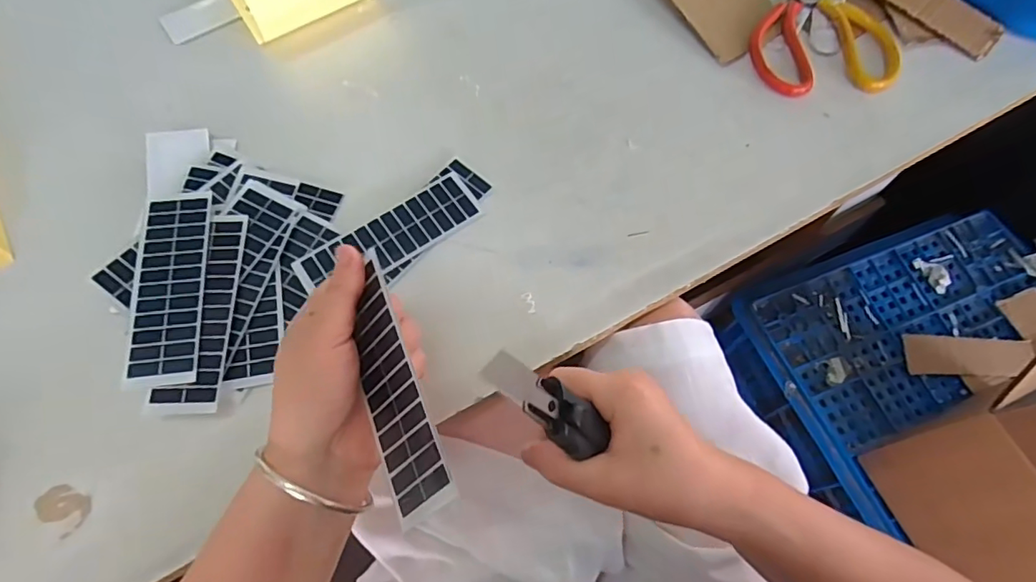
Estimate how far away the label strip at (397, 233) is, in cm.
39.2
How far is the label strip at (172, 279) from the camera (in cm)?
35.8
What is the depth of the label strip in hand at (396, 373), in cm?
27.2
